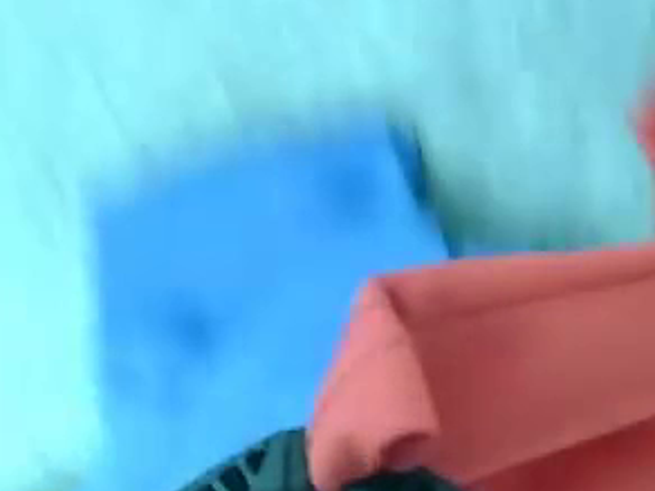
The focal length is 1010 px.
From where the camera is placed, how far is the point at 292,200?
0.970ft

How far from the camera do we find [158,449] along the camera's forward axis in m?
0.283

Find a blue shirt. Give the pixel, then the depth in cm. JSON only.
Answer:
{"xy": [229, 312], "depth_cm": 29.7}

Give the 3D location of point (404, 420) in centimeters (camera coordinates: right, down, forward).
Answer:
(0.9, 2.1, 12.3)

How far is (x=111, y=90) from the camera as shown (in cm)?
34.4

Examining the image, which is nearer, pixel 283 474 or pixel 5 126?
pixel 283 474

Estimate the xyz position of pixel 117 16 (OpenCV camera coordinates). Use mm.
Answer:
(-70, -76, 346)

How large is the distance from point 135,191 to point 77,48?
69mm

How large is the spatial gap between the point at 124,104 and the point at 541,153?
140mm

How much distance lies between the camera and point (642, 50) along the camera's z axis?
28.2 centimetres

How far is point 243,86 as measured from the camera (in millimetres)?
326

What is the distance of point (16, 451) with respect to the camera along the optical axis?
0.346 meters

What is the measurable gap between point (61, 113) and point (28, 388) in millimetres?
94

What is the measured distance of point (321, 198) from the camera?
0.959 ft

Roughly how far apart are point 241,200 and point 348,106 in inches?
1.75

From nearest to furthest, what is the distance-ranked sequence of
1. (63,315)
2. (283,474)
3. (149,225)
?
1. (283,474)
2. (149,225)
3. (63,315)

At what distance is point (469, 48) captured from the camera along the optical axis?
300mm
